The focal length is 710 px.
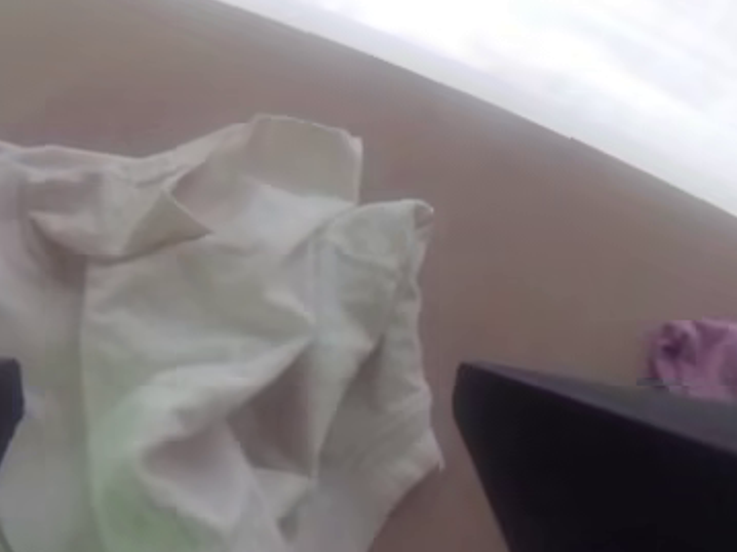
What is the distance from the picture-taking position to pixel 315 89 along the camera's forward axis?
42.1 cm

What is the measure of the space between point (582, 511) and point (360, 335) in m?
0.246

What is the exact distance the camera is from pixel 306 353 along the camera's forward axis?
313mm

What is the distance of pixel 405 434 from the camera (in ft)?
1.100

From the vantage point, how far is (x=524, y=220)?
40.2 centimetres

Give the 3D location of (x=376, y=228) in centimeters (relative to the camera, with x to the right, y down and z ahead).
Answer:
(0.4, -2.2, 33.7)

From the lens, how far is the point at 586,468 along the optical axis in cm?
7.8

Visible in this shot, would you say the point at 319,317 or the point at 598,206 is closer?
the point at 319,317

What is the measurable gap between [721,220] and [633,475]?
42.2 centimetres

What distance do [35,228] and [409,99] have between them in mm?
236

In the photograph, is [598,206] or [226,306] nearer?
[226,306]

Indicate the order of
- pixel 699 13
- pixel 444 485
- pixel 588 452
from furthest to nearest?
pixel 699 13 → pixel 444 485 → pixel 588 452

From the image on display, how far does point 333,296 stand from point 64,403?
0.451 feet

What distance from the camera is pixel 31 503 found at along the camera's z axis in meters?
0.285

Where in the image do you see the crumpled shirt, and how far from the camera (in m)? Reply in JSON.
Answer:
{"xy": [202, 405], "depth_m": 0.277}

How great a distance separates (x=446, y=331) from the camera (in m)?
0.363

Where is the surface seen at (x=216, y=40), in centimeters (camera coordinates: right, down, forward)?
(-9.5, -15.1, 42.6)

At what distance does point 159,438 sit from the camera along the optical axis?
0.863ft
